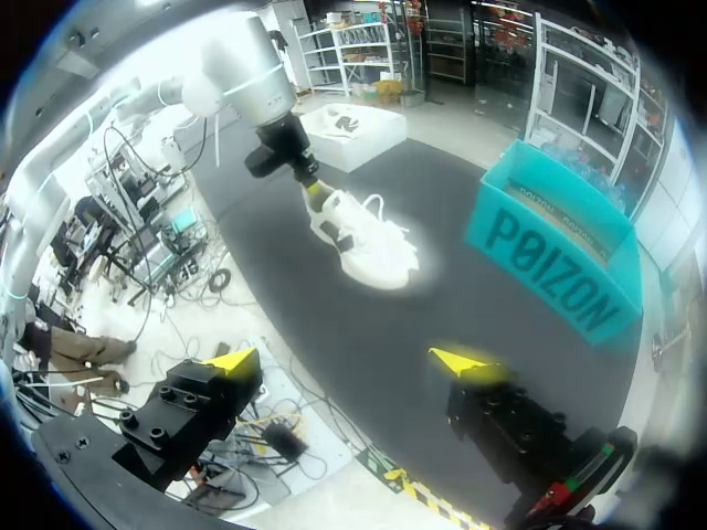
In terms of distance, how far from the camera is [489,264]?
0.407 metres

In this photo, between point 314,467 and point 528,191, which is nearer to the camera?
point 528,191

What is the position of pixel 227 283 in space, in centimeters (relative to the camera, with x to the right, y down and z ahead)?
(-83.3, 10.9, 148.4)

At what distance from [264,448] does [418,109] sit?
3.919m

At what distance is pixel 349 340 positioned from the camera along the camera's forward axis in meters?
0.381

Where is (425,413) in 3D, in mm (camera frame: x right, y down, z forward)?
(122, 223, 291)

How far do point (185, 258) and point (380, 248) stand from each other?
1.919 meters

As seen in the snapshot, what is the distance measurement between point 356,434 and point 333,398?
2.453 feet

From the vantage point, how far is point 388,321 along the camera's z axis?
387 mm

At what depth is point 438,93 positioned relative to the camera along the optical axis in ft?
10.404

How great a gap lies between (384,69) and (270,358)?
4038 millimetres

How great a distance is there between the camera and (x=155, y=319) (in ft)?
4.656

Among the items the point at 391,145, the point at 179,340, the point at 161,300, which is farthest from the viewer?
the point at 161,300

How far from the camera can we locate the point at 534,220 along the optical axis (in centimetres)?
27.7

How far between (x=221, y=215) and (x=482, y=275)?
0.731 meters

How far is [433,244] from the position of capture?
0.458 metres

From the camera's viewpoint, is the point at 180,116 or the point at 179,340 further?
the point at 180,116

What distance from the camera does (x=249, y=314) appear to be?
1.323m

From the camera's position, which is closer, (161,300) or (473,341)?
(473,341)

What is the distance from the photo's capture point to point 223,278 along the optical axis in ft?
4.969

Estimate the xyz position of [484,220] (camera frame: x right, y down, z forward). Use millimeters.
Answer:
(256, -88, 372)

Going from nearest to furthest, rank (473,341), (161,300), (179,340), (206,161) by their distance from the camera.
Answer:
(473,341), (206,161), (179,340), (161,300)

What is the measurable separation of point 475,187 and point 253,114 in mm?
555
